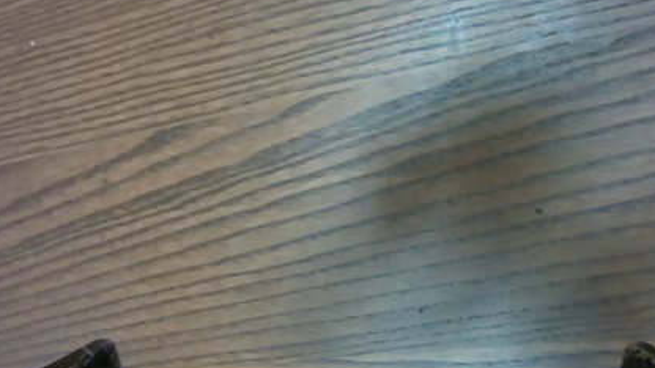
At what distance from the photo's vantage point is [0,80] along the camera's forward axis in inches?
10.58

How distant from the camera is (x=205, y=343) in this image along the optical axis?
25.9 centimetres

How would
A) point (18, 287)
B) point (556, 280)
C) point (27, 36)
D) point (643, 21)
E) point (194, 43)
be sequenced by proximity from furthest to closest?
point (18, 287)
point (27, 36)
point (194, 43)
point (556, 280)
point (643, 21)

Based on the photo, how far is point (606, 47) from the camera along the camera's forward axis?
0.181 meters

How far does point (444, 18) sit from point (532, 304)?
0.122 metres

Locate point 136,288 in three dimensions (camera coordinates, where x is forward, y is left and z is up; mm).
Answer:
(266, 96, -53)

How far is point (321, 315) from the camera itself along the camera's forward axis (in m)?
0.236

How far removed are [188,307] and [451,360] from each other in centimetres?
12.9

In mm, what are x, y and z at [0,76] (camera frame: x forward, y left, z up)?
(268, 164, 54)

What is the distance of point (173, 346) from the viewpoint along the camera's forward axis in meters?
0.265

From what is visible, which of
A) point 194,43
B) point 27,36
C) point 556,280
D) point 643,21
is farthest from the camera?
point 27,36

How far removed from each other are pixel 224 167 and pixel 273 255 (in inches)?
1.82

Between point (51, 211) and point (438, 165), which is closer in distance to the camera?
point (438, 165)

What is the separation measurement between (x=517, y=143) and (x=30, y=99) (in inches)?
9.22

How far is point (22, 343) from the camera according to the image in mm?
296

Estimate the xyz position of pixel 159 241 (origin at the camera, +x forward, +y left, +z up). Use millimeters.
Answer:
(256, 81, -28)

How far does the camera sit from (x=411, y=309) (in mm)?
222

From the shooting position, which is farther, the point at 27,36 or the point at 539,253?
the point at 27,36

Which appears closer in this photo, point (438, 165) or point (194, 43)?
point (438, 165)

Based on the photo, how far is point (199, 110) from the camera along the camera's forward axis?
0.237 m

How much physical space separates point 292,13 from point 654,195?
0.162 metres

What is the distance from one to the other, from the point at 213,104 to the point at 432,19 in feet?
0.339

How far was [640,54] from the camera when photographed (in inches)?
7.01
